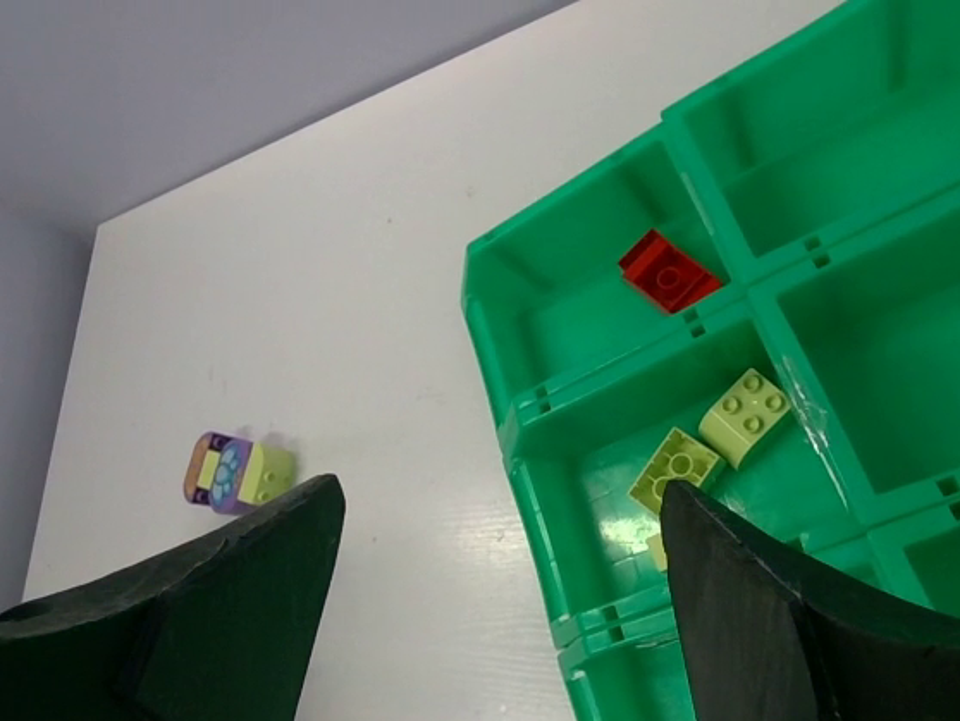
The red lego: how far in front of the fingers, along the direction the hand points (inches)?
8.9 in
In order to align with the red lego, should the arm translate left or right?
right
